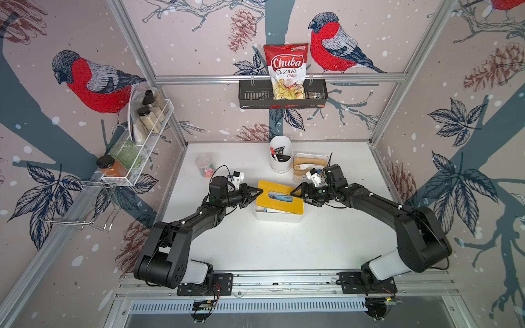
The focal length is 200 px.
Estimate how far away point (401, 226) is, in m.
0.452
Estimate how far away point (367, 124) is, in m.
1.224
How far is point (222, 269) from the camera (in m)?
0.793
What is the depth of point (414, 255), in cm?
44.5
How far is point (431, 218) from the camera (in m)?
0.466
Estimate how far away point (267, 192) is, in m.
0.852
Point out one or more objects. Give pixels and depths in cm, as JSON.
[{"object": "white pen holder cup", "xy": [280, 146], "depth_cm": 105.3}]
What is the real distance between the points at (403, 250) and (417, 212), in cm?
9.7
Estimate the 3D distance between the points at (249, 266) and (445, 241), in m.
0.638
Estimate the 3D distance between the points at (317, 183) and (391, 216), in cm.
34.7
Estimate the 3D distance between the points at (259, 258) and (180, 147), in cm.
84.4
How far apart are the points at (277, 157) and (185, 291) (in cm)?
68.3
